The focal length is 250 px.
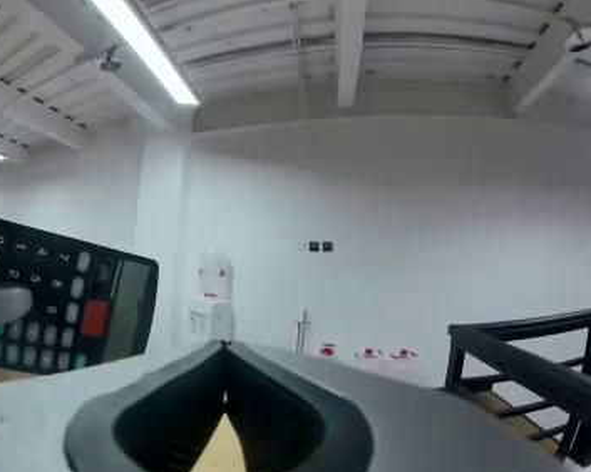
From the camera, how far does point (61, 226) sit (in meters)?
2.458

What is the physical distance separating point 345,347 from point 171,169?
7.435 ft

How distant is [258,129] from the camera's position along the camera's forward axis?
2.346m

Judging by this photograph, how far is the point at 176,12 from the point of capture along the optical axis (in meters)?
1.249

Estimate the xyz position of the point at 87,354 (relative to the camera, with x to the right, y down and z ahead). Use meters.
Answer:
(-0.173, 0.109, 0.161)

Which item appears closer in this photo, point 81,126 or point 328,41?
point 328,41

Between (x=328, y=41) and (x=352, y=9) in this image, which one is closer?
(x=352, y=9)

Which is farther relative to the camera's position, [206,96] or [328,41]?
[206,96]

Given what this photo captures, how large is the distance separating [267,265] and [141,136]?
2.116m

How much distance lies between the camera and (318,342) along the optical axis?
214.5cm

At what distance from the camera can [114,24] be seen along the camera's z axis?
785 mm

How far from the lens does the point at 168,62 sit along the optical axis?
1122mm

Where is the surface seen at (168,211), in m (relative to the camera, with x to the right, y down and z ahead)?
(-1.175, -0.223, 2.139)

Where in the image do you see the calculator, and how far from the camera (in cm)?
(66,298), 14.7 cm

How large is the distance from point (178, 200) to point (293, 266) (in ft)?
4.025

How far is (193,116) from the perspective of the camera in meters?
2.344

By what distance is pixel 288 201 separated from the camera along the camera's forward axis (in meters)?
2.283

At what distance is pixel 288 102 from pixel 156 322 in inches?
96.38
